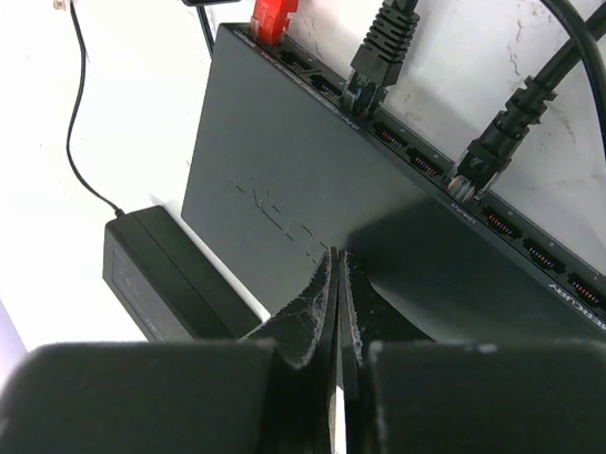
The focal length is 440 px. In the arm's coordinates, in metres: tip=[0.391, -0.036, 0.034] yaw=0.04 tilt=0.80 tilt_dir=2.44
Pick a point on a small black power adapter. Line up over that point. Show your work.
Small black power adapter: at (163, 280)
Going straight down, the gripper lands at: (384, 235)
Offset right in the image ~ -0.123 m
Offset up in the image ~ -0.050 m
Image right, in the arm's axes = (cos(yaw), sin(yaw)) = (cos(0.04), sin(0.04)) = (0.999, 0.040)
Image up, in the arm's axes = (-sin(yaw), cos(yaw)) = (-0.040, 0.999)
Move = offset right * image right + offset up * image up = -0.123 * (0.999, 0.040) + (-0.050) * (-0.040, 0.999) = (-0.121, -0.055) m
New position = tip + move = (0.391, -0.036) + (-0.121, -0.055) = (0.270, -0.091) m
Distance to move = sqrt((-0.121)**2 + (-0.055)**2) = 0.133 m
Already lined up (within 0.02 m)? 0.133 >= 0.02, so no
